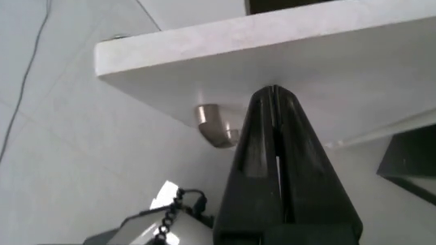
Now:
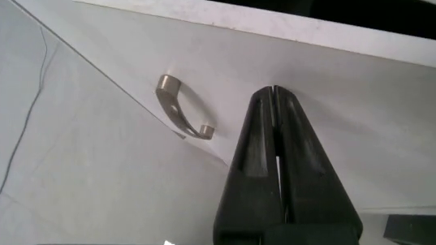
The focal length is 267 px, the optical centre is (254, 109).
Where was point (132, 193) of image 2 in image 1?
[142, 120]
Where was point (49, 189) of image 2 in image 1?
[62, 111]
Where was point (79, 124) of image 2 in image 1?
[89, 51]
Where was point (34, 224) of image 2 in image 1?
[50, 141]
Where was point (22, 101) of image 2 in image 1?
[30, 25]
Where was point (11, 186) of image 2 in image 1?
[26, 107]
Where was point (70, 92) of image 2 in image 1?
[78, 18]
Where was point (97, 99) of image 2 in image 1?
[106, 27]
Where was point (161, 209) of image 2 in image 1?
[169, 136]
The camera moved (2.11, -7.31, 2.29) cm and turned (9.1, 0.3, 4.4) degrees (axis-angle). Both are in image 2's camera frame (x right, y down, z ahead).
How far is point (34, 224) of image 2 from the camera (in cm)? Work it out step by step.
In image 1: (50, 141)
Lens distortion: small
With the camera's turn undone = (50, 141) rotated by (-9.1, -0.3, -4.4) degrees = (45, 202)
Shift in y = 202 − 224 = -22 px
Pixels from centre = 202 − 109 = 93 px
Depth = (focal length × move down − pixels from centre × move ahead) ÷ shift = (267 × (-7.31) − 93 × 2.29) ÷ (-22) = (-1951.77 − 212.97) ÷ (-22) = -2164.74 ÷ (-22) = 98.4 cm
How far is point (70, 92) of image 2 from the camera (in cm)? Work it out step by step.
In image 1: (78, 18)
Lens distortion: small
With the camera's turn undone = (78, 18) rotated by (-9.1, -0.3, -4.4) degrees = (78, 76)
Shift in y = 76 − 92 = -16 px
Pixels from centre = 76 − 109 = -33 px
Depth = (focal length × move down − pixels from centre × move ahead) ÷ shift = (267 × (-7.31) − (-33) × 2.29) ÷ (-16) = (-1951.77 − (-75.57)) ÷ (-16) = -1876.2 ÷ (-16) = 117.3 cm
